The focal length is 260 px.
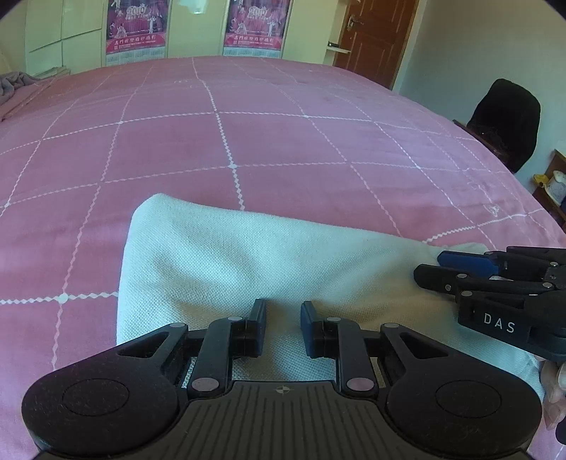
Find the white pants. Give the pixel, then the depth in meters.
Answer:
(226, 262), 0.158 meters

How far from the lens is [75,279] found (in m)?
0.152

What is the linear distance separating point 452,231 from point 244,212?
0.824 feet

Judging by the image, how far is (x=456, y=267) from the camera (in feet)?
0.598

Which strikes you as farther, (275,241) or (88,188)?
(88,188)

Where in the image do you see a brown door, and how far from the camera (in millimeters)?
[375, 35], 1910 millimeters

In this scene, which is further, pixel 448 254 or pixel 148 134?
pixel 148 134

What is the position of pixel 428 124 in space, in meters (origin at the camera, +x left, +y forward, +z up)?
(-0.402, 0.598, 0.337)

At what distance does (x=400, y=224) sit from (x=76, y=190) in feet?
1.150

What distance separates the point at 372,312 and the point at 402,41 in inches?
124.51

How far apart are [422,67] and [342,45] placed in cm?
94.2

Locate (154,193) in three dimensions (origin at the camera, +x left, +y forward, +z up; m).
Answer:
(0.124, 0.231, 0.051)

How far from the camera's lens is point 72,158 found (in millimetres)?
248

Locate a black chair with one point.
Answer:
(506, 117)

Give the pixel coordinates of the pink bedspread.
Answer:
(248, 142)

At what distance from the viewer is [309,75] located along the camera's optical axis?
2.406ft

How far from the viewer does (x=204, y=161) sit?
27.9 cm

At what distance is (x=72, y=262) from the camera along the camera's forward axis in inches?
6.30

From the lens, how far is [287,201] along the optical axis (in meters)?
0.253

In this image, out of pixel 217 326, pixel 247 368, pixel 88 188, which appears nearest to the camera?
pixel 217 326

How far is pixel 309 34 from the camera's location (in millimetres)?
1400
